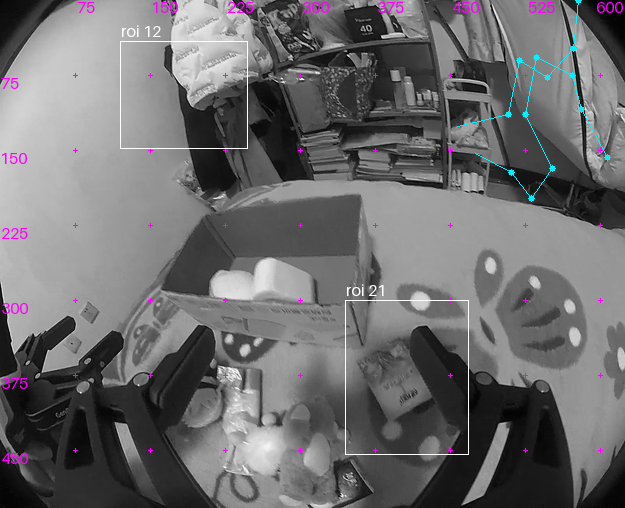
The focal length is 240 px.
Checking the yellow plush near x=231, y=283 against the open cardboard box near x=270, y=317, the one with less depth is the open cardboard box.
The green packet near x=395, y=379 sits 20.1 cm from the camera.
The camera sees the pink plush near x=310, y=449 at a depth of 15.7 cm.
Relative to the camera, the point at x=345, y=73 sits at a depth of 69.5 cm.
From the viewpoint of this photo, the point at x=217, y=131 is 93.8 cm away.
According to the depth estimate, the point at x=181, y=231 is 121.5 cm from the camera.
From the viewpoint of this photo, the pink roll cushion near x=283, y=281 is 27.8 cm away.
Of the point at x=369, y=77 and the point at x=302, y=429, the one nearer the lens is the point at x=302, y=429.
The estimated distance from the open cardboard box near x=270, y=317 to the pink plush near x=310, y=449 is 13.4 cm.
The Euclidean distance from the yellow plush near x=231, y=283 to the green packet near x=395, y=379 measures 23.5 cm.
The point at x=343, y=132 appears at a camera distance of 101.2 cm.
